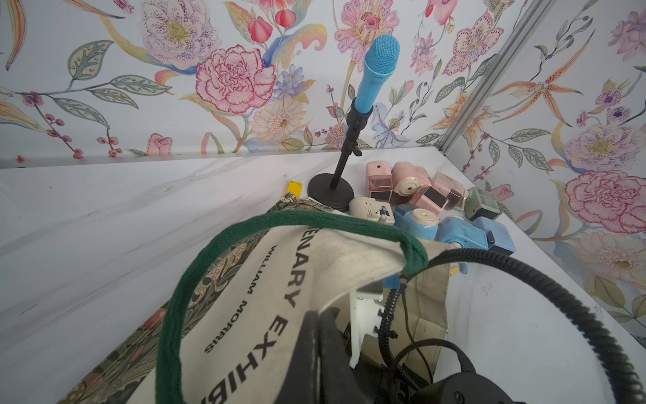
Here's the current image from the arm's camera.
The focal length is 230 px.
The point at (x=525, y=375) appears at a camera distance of 36.6 cm.
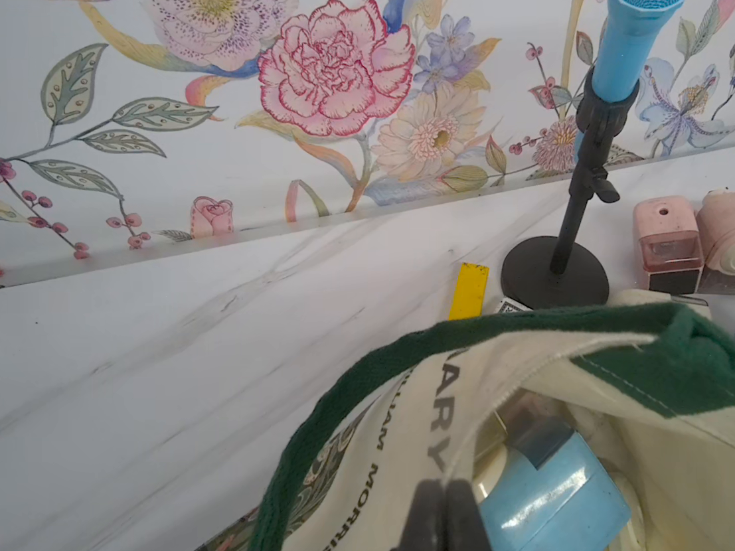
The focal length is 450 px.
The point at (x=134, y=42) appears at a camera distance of 41.3 cm.
